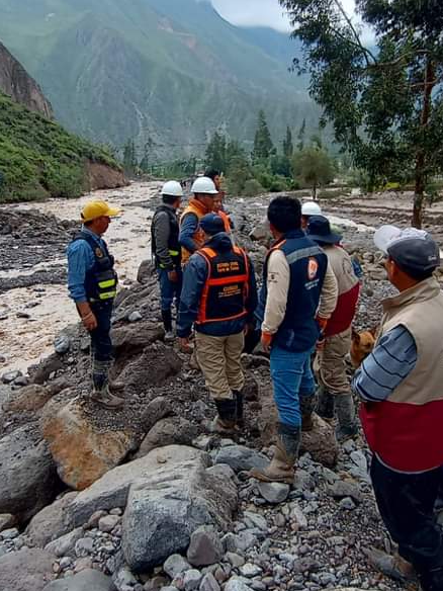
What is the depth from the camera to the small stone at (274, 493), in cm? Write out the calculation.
Edge pixels: (258, 492), (290, 492)
Real span parallel to the image plane ≈ 22.1 cm
Apparent span = 290 - 258 = 32 px
Focal length ≈ 460 px
Distance from the camera = focal length * real span / apparent span = 460 * 22.1 / 32 = 317.7 cm
